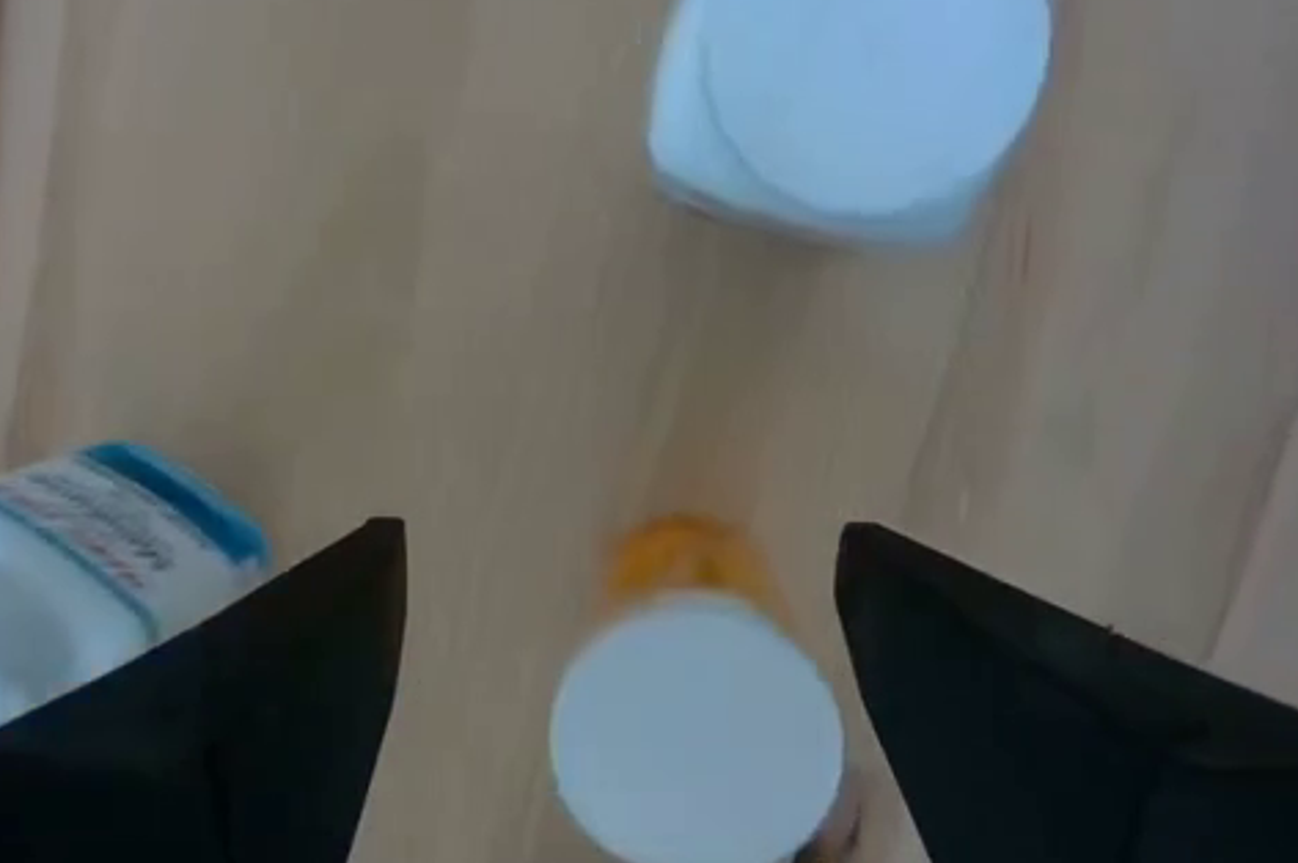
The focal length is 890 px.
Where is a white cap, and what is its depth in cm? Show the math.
Position in the image: (697, 713)
Edges: (593, 641), (799, 847)
Size in the image = sqrt((799 - 593)^2 + (847 - 641)^2) = 291 px
True size: about 4.3 cm
Depth = focal length * true size / size in the image = 890 * 4.3 / 291 = 13.2 cm
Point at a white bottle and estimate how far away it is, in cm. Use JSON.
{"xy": [48, 567], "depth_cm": 15.2}
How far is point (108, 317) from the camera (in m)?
0.21
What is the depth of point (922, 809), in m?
0.09
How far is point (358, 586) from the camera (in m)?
0.09
